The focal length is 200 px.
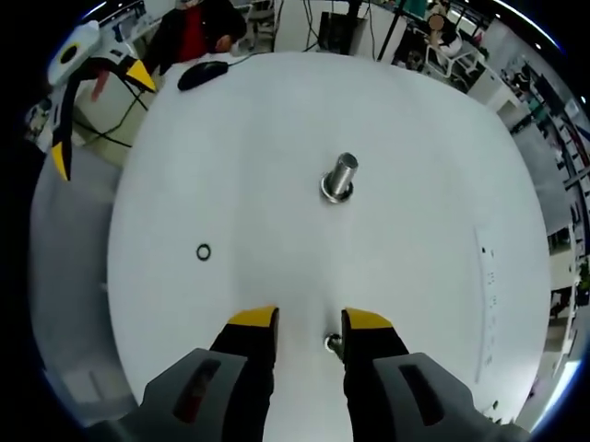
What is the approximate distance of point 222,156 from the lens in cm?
22.8

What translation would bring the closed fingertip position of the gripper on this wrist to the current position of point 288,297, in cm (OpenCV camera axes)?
(-1.7, 1.1, 6.2)

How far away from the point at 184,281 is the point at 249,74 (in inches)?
14.49

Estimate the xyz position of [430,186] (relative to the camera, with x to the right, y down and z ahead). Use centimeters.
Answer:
(19.0, -5.7, 23.8)

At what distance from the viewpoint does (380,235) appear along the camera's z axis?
21.2 centimetres

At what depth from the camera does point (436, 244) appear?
0.214 metres

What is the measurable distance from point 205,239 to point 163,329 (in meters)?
0.125

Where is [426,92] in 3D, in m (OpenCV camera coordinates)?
(0.304, -0.324, 0.320)

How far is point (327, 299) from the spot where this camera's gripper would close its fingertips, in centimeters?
7.0

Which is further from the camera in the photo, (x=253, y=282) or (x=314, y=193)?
(x=314, y=193)

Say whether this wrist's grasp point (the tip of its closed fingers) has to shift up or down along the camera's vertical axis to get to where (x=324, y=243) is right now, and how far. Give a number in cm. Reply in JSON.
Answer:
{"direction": "up", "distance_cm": 4.3}

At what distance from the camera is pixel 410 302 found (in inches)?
7.55

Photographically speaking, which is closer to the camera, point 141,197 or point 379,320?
point 379,320

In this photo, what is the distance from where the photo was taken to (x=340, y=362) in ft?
0.559

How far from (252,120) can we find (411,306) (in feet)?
1.061

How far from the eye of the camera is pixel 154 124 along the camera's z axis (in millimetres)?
243

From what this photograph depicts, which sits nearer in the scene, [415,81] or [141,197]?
[141,197]

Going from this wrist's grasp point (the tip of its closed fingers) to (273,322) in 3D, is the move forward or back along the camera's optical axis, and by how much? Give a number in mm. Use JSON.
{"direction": "back", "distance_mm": 36}

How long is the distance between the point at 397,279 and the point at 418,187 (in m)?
0.131

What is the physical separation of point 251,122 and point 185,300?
246mm

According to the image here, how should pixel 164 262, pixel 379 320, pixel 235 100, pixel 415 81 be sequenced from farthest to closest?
pixel 415 81 → pixel 235 100 → pixel 164 262 → pixel 379 320

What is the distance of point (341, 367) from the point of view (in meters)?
0.168

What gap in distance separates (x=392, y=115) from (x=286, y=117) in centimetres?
18.3

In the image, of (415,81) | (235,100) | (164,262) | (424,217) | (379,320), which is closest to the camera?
(379,320)

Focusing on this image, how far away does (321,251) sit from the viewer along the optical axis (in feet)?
0.665

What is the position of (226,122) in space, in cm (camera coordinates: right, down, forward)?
(-11.0, -15.0, 24.4)

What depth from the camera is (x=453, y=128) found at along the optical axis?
0.290 m
